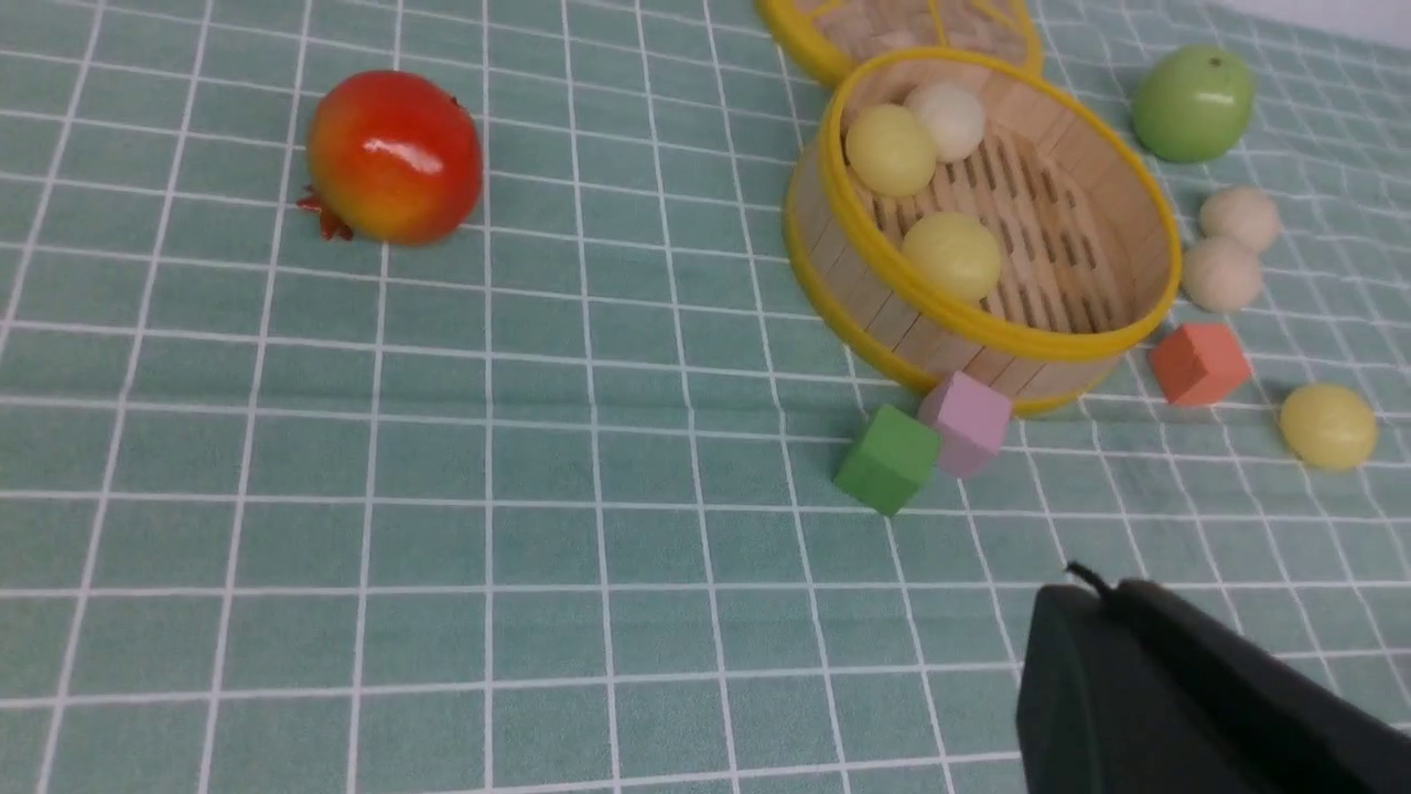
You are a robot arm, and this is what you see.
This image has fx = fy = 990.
in this photo, which way does the orange foam cube at column 1197, row 362 have to slide to end up at the yellow bun at column 889, row 147: right or left?
A: left
B: right
A: left
For grasp planning: is the width of the orange foam cube at column 1197, row 362 more than 0.02 m?
A: Yes
B: No
A: Yes
In the image, should the yellow bun at column 889, row 147 move up or down to reach the orange foam cube at column 1197, row 362?
A: up
B: down
B: down
